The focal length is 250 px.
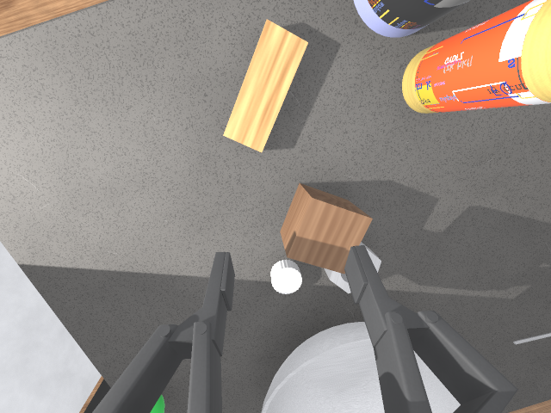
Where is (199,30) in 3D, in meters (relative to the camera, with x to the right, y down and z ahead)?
(-0.049, -0.113, 0.158)

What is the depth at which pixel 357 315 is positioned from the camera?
0.239m

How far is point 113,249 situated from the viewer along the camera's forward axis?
0.197 metres

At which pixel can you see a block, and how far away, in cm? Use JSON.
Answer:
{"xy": [265, 86], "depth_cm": 15.6}

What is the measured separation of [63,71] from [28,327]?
555 millimetres

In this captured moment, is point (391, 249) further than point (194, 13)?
Yes

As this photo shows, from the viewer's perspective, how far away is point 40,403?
0.449 meters

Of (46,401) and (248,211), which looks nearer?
(248,211)

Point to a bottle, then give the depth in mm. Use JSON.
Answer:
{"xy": [485, 64], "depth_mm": 114}

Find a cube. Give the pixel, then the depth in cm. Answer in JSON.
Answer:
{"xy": [322, 228], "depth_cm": 15.9}

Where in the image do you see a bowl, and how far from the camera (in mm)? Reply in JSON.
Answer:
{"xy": [341, 377], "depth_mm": 257}

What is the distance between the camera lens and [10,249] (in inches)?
7.47

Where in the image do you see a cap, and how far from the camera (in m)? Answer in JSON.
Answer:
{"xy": [286, 276], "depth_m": 0.203}

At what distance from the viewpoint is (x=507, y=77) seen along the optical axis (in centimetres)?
10.8

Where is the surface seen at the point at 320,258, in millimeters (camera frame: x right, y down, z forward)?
(30, 35, 166)

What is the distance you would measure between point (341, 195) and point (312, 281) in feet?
0.271

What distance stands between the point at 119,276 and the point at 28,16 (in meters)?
1.044

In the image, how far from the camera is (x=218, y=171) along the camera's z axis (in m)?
0.186

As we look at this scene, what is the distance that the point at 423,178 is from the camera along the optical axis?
202mm

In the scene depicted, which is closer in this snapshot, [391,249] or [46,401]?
[391,249]

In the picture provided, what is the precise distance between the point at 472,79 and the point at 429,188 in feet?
0.327

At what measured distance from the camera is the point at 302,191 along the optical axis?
0.582 feet
